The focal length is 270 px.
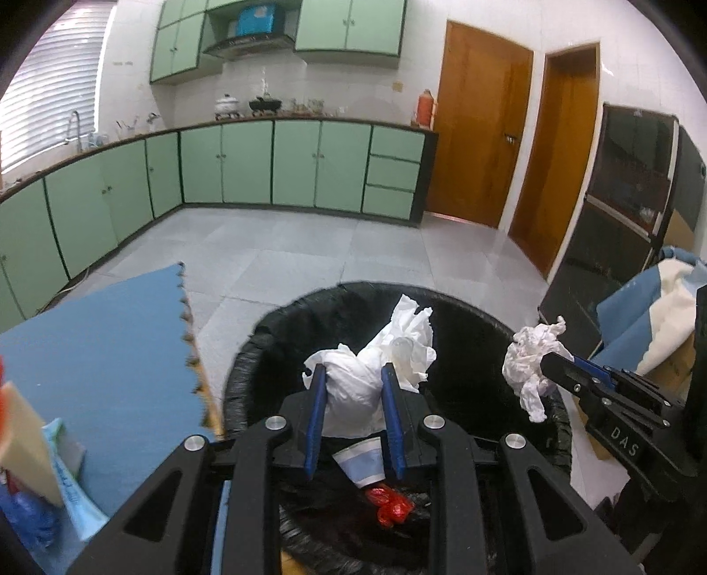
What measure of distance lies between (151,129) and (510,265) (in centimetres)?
333.6

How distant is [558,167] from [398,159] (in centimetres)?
136.3

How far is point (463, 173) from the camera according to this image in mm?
2123

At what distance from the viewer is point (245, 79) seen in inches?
68.15

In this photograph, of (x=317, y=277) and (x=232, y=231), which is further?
(x=232, y=231)

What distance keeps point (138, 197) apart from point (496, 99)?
3.045 metres

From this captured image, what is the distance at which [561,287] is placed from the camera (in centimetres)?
101.1

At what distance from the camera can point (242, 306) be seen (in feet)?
3.546

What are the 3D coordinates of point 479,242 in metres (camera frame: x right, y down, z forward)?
(1.006, -0.466, 1.971)

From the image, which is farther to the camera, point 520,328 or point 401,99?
point 401,99

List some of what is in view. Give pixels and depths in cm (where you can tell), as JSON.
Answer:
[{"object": "round black-lined trash bin", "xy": [265, 354], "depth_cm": 24.3}, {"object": "crumpled red wrapper", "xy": [391, 511]}, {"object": "white-and-blue paper cup", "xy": [360, 462]}, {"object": "larger crumpled white tissue wad", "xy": [369, 376], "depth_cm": 11.4}]

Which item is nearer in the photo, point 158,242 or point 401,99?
point 158,242

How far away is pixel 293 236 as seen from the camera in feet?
5.420

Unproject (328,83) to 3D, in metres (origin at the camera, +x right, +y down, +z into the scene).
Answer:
(-0.214, -1.861, 1.769)

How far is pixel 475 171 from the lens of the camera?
2.096 meters

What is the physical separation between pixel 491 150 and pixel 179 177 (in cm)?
280.4

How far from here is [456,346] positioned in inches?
13.35

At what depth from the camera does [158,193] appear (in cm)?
164.5
